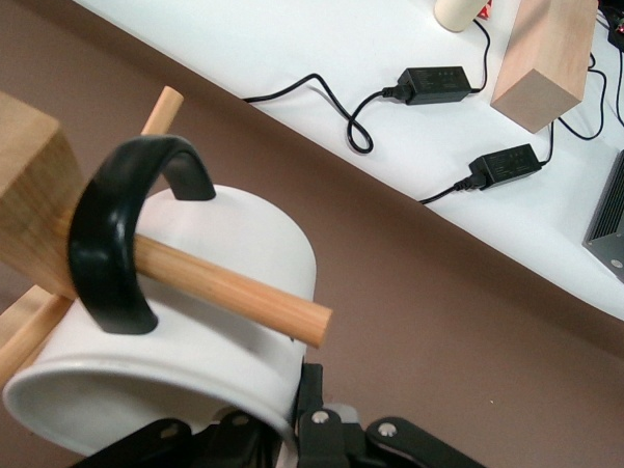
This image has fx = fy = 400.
1. Pick the nearer of the surface at (41, 47) and the surface at (191, 262).
the surface at (191, 262)
2. Pick the nearer of the surface at (114, 415) and the surface at (8, 459).
the surface at (114, 415)
3. Pick the nearer of the surface at (64, 392) and the surface at (83, 313).
the surface at (83, 313)
4. Is the surface at (358, 87) out past 40 centimeters from the camera?
yes
5. Find the distance between the surface at (83, 313) and the surface at (8, 459).
31.6 centimeters
6. Not the pixel distance, the real one: how far is the surface at (191, 262) from the surface at (114, 415)?
10.9 centimeters
